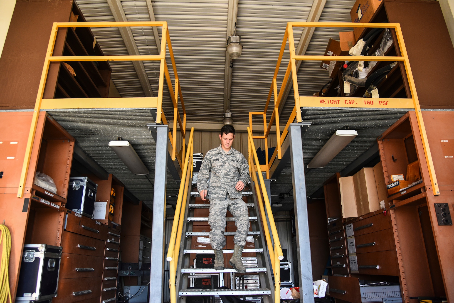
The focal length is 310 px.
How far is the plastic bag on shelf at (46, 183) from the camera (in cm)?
372.1
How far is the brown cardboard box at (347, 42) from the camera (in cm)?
503.5
